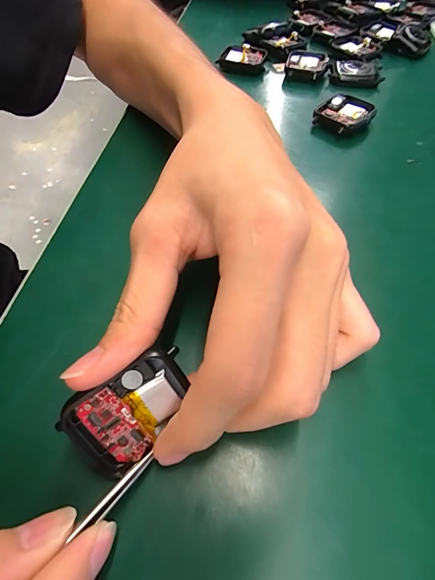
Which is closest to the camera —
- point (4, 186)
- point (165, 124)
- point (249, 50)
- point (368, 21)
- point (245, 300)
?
point (245, 300)

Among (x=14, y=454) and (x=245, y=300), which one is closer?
(x=245, y=300)

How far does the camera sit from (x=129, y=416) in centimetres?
12.4

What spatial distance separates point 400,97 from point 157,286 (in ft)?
0.980

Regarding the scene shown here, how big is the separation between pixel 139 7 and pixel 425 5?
1.211 feet

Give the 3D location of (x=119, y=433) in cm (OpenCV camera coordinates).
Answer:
(-3.6, 5.2, 12.5)

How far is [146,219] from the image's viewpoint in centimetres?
12.9

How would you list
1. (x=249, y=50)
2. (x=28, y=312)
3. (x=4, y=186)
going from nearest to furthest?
1. (x=28, y=312)
2. (x=249, y=50)
3. (x=4, y=186)

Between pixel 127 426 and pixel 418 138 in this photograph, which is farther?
pixel 418 138

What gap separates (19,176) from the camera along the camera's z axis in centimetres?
134.3

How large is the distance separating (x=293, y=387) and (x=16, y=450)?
11.0cm

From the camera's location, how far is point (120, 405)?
12.3 centimetres

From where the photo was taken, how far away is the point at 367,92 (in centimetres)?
30.1

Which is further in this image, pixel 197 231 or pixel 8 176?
pixel 8 176

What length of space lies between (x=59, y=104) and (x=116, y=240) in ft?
6.165

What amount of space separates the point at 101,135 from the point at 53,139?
0.738 feet

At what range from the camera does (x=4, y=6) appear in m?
0.215

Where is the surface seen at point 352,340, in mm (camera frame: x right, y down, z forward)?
(56, 21, 140)

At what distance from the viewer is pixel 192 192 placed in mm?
125

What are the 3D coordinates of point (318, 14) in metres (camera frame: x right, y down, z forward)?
(0.116, -0.317, 0.372)

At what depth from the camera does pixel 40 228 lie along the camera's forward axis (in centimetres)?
121.3

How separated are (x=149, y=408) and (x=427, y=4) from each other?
54.9 centimetres

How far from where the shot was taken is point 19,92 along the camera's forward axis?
0.813 feet
